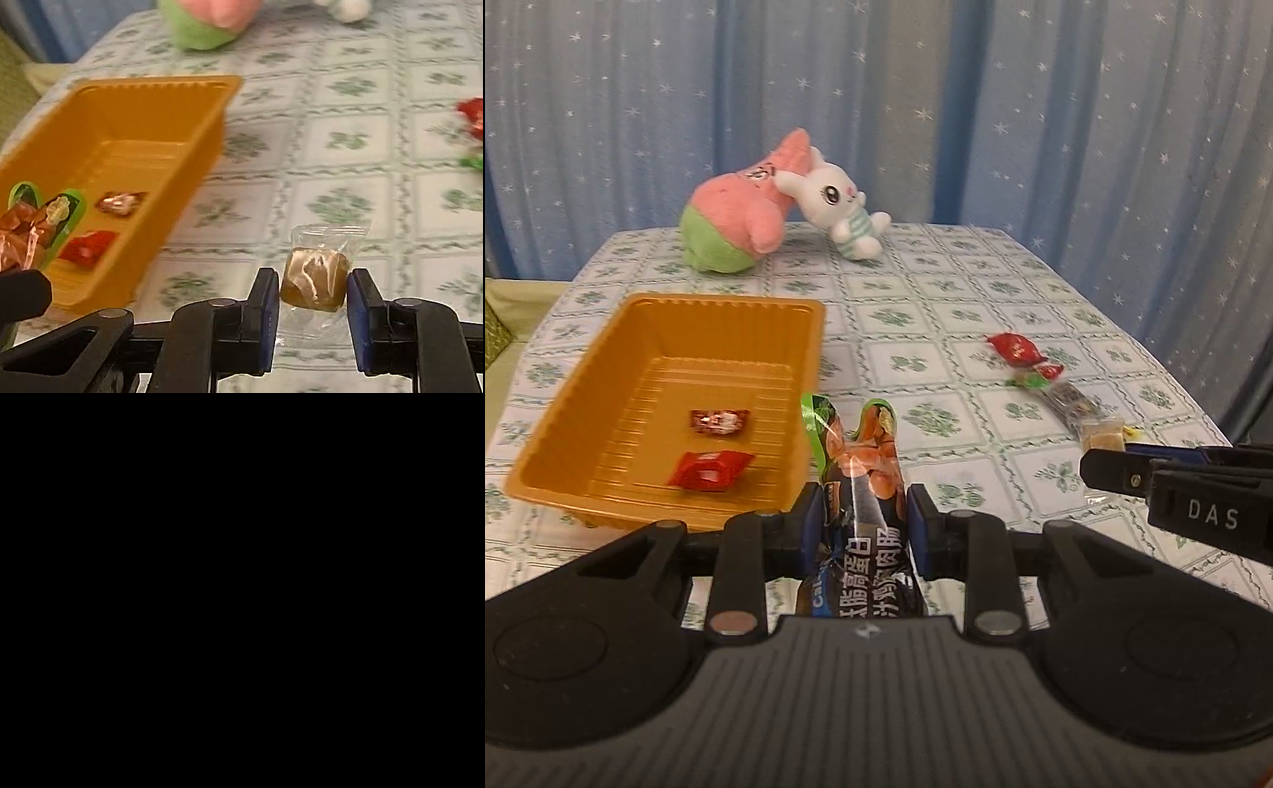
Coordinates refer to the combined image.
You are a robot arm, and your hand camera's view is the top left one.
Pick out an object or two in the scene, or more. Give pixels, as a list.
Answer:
- orange plastic tray [208, 114]

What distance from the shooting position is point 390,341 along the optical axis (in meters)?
0.09

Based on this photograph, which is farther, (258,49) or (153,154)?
(258,49)

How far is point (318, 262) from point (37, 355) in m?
0.09

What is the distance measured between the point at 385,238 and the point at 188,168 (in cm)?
17.0

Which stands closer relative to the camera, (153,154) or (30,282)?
(30,282)

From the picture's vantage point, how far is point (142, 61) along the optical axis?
2.320 ft

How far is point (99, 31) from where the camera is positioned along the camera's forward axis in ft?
4.46

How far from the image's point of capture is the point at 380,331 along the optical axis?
9.4 centimetres

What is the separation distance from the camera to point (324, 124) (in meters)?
0.47

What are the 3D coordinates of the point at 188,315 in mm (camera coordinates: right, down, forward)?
(-10, 23, 94)

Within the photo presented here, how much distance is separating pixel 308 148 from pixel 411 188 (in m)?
0.11

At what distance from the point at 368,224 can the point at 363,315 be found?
0.901 ft

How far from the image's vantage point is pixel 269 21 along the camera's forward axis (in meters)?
0.71

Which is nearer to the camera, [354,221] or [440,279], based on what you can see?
[440,279]

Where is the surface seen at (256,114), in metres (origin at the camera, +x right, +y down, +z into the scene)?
(0.015, -0.085, 0.515)

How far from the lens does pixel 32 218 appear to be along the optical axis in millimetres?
207

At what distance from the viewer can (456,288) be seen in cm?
30.1
